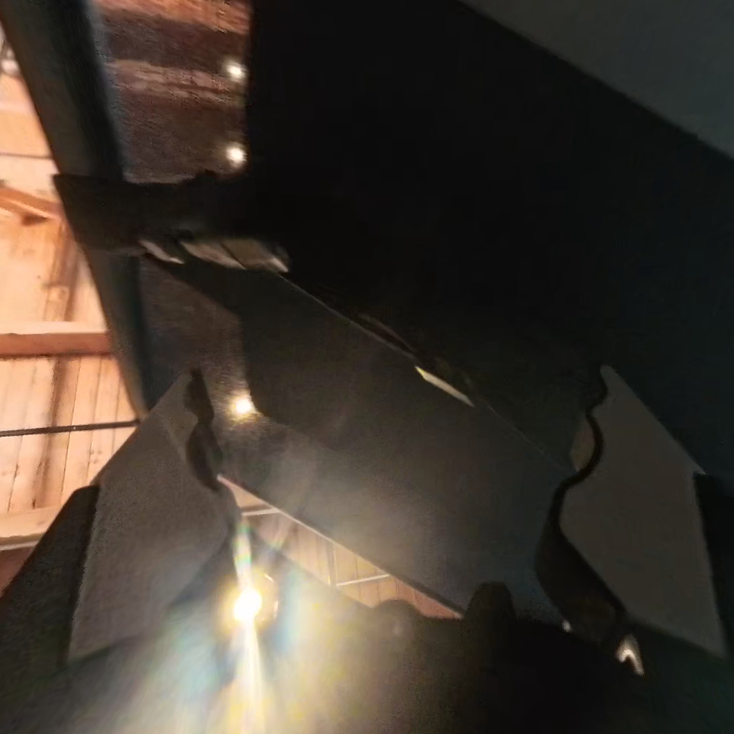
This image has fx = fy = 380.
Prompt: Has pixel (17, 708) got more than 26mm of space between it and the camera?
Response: yes

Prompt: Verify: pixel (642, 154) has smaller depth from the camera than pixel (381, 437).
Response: yes

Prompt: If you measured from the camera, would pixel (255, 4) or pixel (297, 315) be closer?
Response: pixel (255, 4)

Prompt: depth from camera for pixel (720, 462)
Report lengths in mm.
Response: 150

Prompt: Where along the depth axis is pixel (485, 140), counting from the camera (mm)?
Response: 119

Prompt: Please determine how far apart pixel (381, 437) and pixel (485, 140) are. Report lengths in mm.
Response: 169

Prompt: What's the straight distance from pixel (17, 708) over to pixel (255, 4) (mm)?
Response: 171

